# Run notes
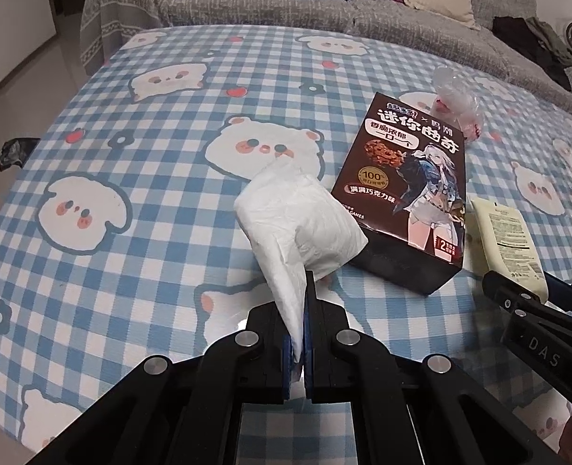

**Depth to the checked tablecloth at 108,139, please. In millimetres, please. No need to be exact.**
238 mm.

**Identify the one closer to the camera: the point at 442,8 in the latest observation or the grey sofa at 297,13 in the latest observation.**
The grey sofa at 297,13 in the latest observation.

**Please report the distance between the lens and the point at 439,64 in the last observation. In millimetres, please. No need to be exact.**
405 mm.

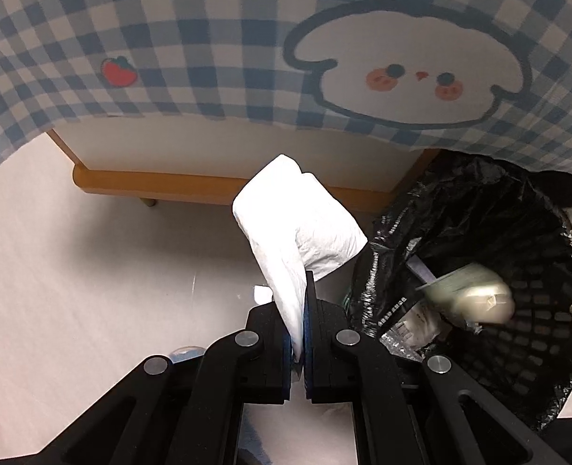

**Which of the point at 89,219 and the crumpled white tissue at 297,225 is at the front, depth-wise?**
The crumpled white tissue at 297,225.

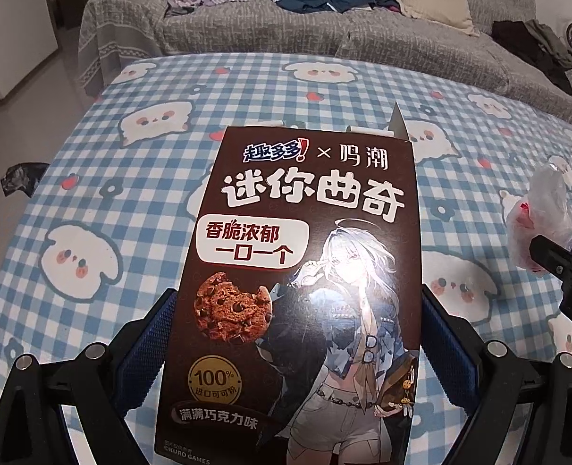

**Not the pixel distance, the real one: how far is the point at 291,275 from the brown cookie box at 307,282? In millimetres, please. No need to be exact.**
6 mm.

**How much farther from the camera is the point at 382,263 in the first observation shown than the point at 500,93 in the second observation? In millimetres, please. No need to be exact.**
64 mm.

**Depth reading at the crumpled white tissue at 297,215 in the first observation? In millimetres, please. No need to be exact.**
115 mm.

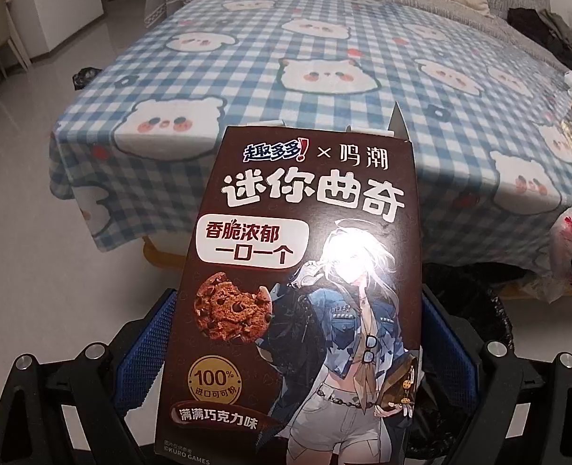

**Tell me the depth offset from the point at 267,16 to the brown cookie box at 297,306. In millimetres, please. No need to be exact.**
-275 mm.

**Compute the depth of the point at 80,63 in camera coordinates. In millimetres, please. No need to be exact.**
1411 mm.

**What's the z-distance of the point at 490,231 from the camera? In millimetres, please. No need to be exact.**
256 mm.

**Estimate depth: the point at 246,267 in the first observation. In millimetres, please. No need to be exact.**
186 mm.

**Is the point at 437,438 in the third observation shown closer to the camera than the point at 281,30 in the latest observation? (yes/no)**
Yes.

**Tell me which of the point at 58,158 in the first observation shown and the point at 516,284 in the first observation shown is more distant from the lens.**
The point at 58,158 in the first observation shown.

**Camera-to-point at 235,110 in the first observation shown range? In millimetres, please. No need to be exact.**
269 mm.

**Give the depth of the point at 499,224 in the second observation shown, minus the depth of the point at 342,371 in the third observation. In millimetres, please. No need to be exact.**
178 mm.

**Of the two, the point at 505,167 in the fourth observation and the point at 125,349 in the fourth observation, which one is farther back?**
The point at 505,167 in the fourth observation.

